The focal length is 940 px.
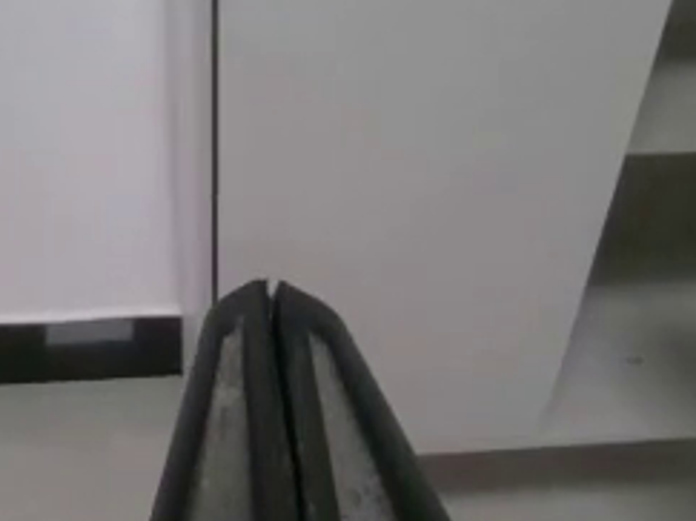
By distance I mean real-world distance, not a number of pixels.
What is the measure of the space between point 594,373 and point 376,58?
34.9 centimetres

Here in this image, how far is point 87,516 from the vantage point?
69.1 centimetres

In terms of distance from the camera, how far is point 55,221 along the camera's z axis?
72.8 cm

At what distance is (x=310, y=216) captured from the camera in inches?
19.93

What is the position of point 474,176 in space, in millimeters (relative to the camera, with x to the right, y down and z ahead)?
(63, -44, 519)

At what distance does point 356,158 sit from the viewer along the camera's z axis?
495mm

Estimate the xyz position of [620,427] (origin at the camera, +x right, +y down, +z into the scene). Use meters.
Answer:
(0.186, 0.118, 0.679)

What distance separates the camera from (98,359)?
79.2cm

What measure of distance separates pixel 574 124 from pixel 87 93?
354 millimetres

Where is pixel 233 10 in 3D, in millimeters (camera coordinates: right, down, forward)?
(-55, -114, 434)

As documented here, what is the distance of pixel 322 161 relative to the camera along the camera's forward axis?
0.491 metres

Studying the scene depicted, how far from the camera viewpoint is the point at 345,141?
488 millimetres

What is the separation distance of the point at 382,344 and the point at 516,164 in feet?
0.429

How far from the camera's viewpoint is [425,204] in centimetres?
52.2

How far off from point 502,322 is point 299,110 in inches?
7.75

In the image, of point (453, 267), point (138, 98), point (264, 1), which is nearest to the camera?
point (264, 1)

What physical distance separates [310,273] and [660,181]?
0.433 m

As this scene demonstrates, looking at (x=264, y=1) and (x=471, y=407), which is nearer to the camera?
(x=264, y=1)

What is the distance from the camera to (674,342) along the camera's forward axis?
0.749 metres

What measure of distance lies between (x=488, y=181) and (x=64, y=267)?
1.266ft

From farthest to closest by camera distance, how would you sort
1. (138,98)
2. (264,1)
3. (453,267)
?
(138,98) > (453,267) > (264,1)

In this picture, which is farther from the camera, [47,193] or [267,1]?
[47,193]

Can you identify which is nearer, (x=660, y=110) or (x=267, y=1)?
(x=267, y=1)
